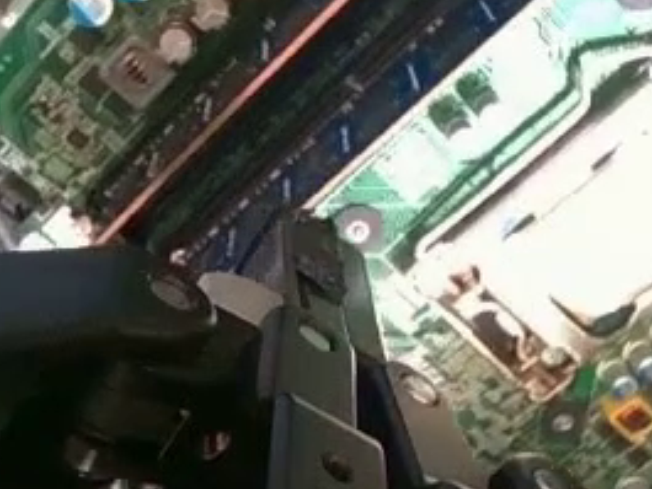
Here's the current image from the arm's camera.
Between point (463, 237) and point (266, 87), what's the distance in m? Reply in plain English.
Answer: approx 0.058 m
Between point (463, 482) and point (645, 485), which is at greater depth? Reply in plain English.
Answer: point (645, 485)
What is the distance between point (645, 485) and point (567, 237), measured point to point in m? Reply in plain English.
Answer: Just about 0.082 m.
i need the depth for point (402, 38)
Report lengths in m. Reply in plain English.
Answer: That's 0.186 m.
Let me know the depth of point (372, 129). Report lengths in m. Reply in plain English.
Answer: Looks like 0.170 m.
Point (463, 237) nearer to the lens than point (266, 87)?
Answer: no
